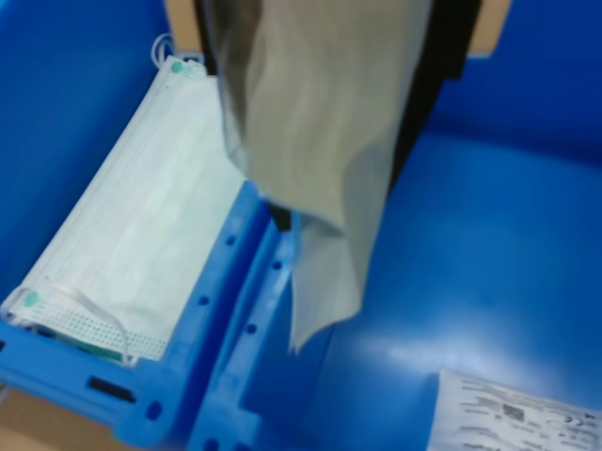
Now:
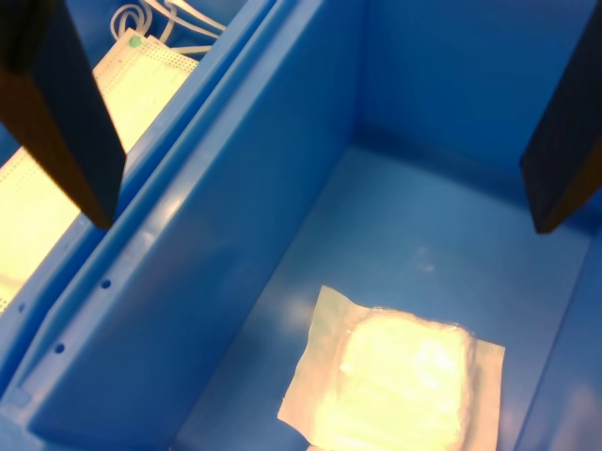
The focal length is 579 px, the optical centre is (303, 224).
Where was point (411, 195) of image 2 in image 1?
[469, 169]
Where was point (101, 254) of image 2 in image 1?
[267, 241]
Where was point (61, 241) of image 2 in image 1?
[222, 237]
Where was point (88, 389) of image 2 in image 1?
[270, 370]
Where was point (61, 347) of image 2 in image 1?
[251, 330]
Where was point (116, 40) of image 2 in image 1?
[159, 68]
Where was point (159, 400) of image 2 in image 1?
[297, 387]
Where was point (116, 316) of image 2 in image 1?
[287, 297]
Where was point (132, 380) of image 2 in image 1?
[288, 363]
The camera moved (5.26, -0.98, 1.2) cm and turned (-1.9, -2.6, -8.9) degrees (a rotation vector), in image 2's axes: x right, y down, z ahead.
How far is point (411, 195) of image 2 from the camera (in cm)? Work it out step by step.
Same point in image 1: (469, 169)
Lens distortion: small
Without the rotation = (469, 169) rotated by (1.9, 2.6, 8.9) degrees = (506, 178)
Shift in x = 506 - 411 = 95 px
Pixels from centre = 506 - 303 = 203 px
Depth = (focal length * move right - pixels from centre * move ahead) / shift = (579 * 5.26 - 203 * 1.2) / 95 = (3045.54 - 243.6) / 95 = 2801.94 / 95 = 29.5 cm
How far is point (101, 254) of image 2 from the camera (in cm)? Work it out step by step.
Same point in image 1: (267, 241)
Lens distortion: small
Without the rotation = (267, 241) rotated by (1.9, 2.6, 8.9) degrees = (293, 218)
Shift in x = 293 - 101 = 192 px
Pixels from centre = 293 - 303 = -10 px
Depth = (focal length * move right - pixels from centre * move ahead) / shift = (579 * 5.26 - (-10) * 1.2) / 192 = (3045.54 - (-12)) / 192 = 3057.54 / 192 = 15.9 cm
